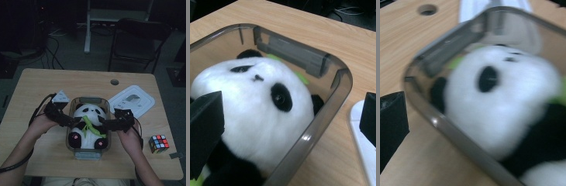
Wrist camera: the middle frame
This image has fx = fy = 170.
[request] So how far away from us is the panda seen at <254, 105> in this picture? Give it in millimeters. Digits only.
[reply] 137
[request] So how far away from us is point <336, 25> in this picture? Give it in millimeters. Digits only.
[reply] 443
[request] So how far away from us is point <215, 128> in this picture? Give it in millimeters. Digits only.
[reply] 80
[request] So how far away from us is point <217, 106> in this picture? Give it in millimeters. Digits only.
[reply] 82
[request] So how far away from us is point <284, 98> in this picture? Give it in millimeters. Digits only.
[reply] 152
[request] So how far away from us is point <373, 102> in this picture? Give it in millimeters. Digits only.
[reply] 84
